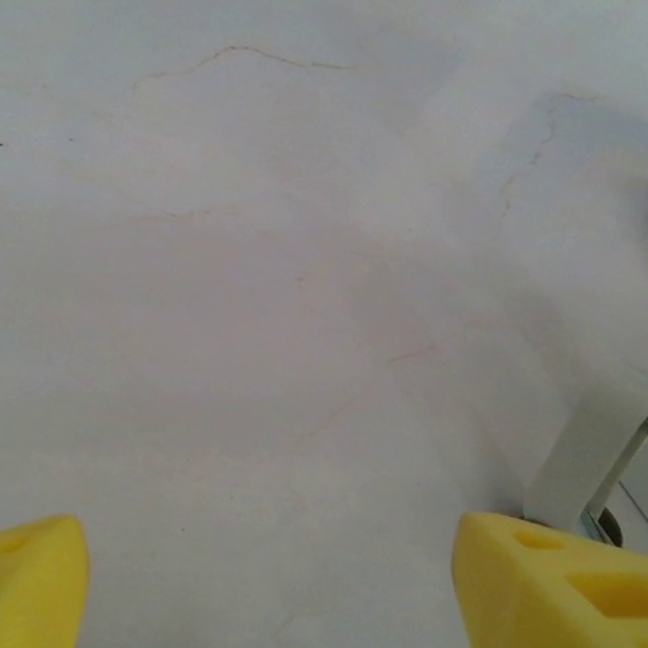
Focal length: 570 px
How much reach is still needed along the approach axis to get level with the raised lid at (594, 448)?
approximately 62 millimetres

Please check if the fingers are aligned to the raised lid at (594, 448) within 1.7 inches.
no

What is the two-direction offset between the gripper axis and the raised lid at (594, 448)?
93 millimetres right, then 28 millimetres down

